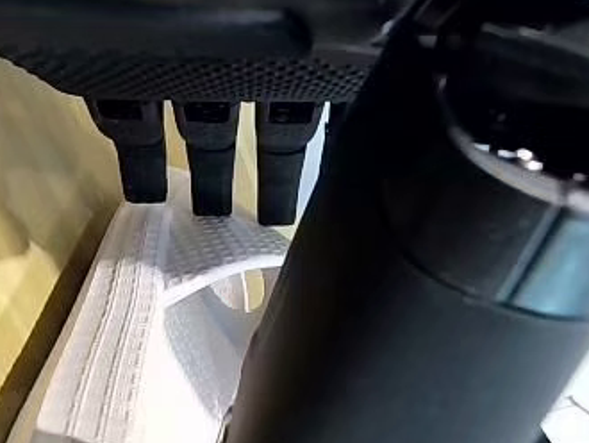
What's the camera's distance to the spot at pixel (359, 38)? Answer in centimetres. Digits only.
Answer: 6.2
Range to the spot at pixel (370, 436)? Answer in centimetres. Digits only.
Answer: 6.2
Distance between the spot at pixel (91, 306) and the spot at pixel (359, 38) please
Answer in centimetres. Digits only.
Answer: 12.1
